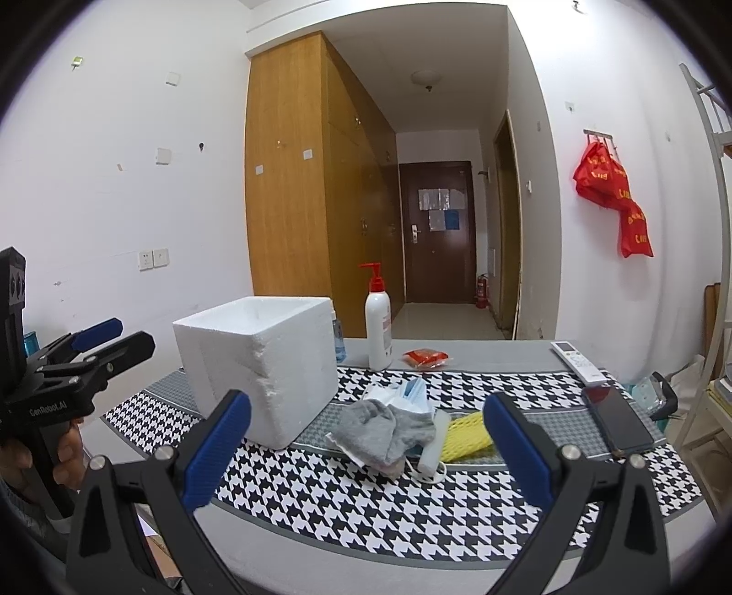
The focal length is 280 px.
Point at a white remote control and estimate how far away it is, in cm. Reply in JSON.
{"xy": [573, 358], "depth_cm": 43.6}
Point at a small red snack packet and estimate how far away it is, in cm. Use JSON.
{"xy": [417, 358], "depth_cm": 52.5}
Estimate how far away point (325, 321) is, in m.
0.409
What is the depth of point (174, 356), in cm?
118.2
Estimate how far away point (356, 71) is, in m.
1.841
